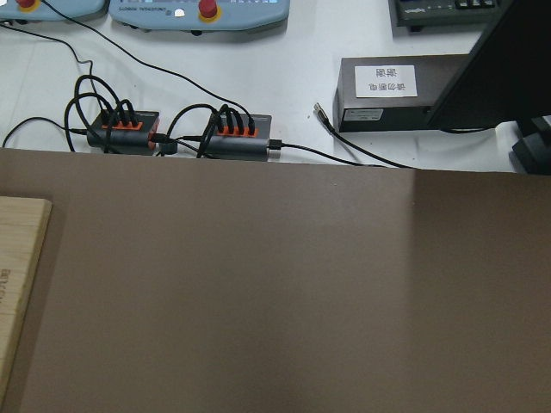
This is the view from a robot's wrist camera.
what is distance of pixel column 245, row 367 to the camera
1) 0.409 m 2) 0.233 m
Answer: 1) 0.409 m
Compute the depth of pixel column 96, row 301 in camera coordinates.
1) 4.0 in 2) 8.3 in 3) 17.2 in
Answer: 3) 17.2 in
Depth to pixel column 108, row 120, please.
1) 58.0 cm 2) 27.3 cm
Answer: 1) 58.0 cm
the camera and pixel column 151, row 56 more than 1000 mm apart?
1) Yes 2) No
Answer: 2) No
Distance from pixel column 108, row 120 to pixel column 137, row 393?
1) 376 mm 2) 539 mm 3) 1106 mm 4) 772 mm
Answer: 1) 376 mm
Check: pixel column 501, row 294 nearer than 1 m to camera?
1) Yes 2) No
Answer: 1) Yes
